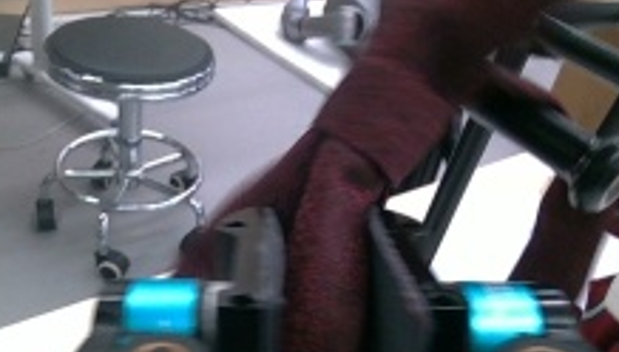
Any idea how far the surface at [46, 208] is from the surface at [469, 44], in centimeters? Don't use digits. Answer: One hundred thirty-four centimetres
From where this photo was taken, how far away is the surface at [46, 208], in centimeters? Don't use digits. Answer: One hundred thirty centimetres
At what distance from the camera does the surface at [112, 265] appear, in centimeters? Don't use digits. Answer: One hundred twenty-one centimetres
How far is the surface at [7, 89] from where the picture was taken, in centimeters? Don't use digits. Answer: One hundred eighty centimetres
